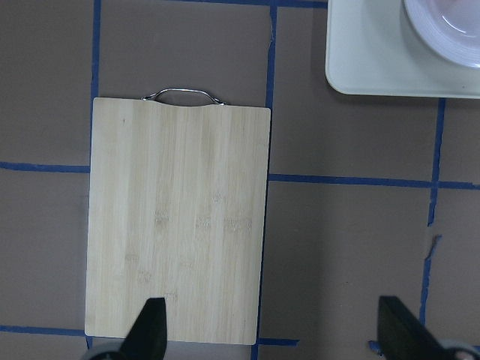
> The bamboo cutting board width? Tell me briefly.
Around 9.5 in, I'd say.
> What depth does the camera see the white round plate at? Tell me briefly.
Somewhere near 18.7 in.
